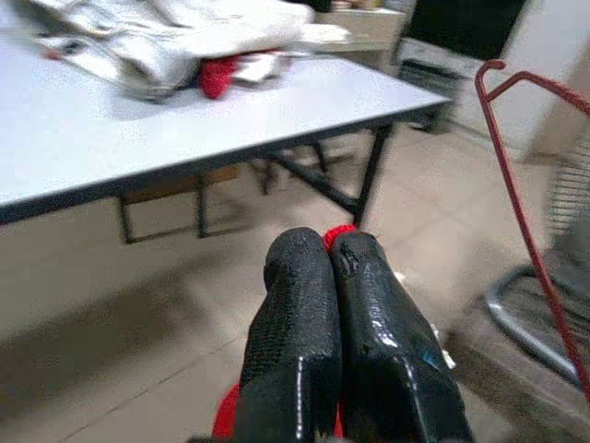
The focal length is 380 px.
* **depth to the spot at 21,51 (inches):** 18.0
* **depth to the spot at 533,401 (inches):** 21.3
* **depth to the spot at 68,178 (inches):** 10.3
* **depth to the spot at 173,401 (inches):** 32.7
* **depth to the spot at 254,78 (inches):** 18.4
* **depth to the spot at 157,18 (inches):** 18.0
